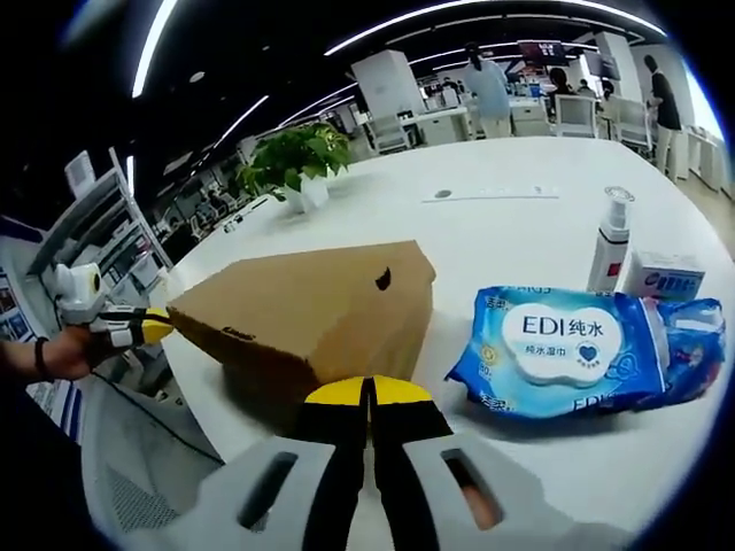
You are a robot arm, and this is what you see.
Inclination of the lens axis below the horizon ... 34 degrees
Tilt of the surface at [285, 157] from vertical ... 2 degrees
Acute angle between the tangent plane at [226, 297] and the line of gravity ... 77 degrees
